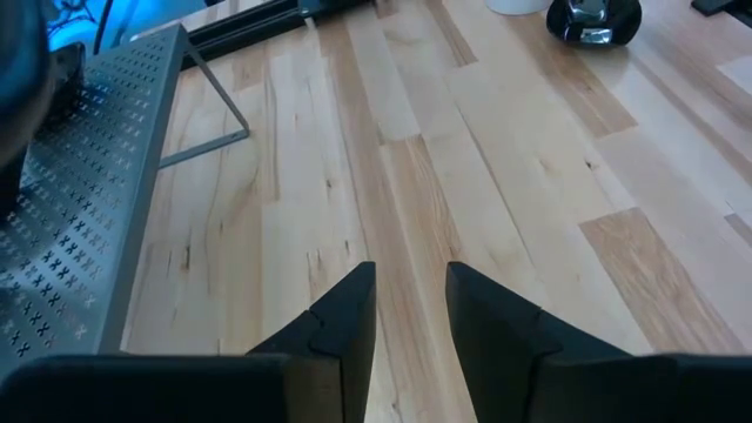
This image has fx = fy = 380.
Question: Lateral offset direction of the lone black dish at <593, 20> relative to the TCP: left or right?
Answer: right

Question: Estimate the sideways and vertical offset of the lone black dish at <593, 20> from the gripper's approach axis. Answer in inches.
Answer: 8 to the right, then 4 up

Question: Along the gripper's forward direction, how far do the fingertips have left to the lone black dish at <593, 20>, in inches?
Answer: 13

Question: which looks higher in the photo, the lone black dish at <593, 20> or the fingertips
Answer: the lone black dish at <593, 20>

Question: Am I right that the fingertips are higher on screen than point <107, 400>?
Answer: yes

